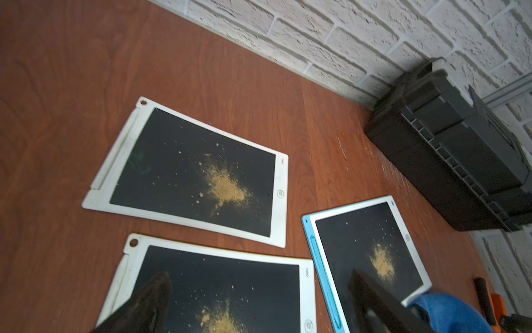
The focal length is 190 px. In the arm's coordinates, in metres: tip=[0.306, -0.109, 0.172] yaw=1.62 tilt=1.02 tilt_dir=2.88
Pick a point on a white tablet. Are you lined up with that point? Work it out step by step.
White tablet: at (218, 276)
Where the gripper would land if lowered straight down: (203, 276)
Error right in the image ≈ 0.017 m
Error up in the image ≈ 0.000 m
Image right, in the arm's axes = (cos(yaw), sin(yaw)) = (cos(1.62), sin(1.62)) = (-0.049, 0.999)
Image up, in the arm's axes = (-sin(yaw), cos(yaw)) = (-0.999, -0.049)
Move = error right × image right + error up × image up = 0.017 × (-0.049, 0.999) + 0.000 × (-0.999, -0.049) = (-0.001, 0.017) m
Goal = tip + move = (0.306, -0.109) + (-0.001, 0.017) = (0.305, -0.092) m
Length of the move = √((-0.001)² + 0.017²) = 0.017 m
Lined up (within 0.02 m)? 0.017 < 0.02, so yes
